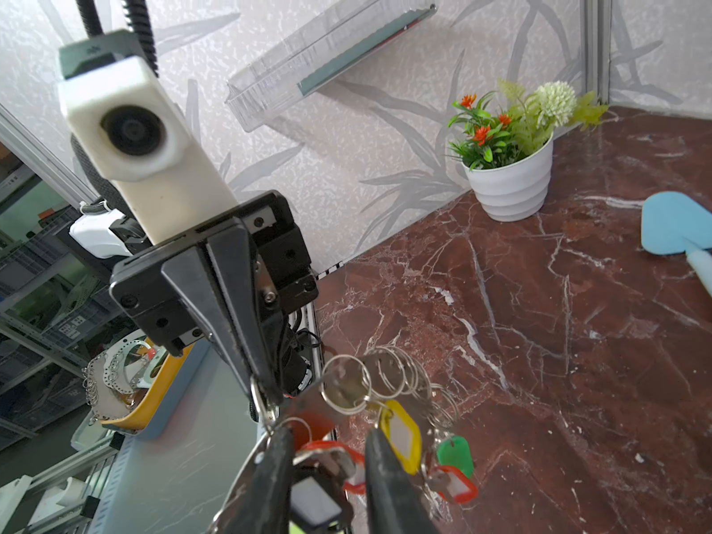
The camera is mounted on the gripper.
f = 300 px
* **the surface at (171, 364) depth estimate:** 62.0 cm
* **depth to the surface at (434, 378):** 42.9 cm
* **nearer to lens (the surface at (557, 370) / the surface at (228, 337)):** the surface at (228, 337)
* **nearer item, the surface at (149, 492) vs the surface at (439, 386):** the surface at (439, 386)
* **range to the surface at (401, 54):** 59.3 cm
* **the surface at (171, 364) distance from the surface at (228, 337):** 63.9 cm
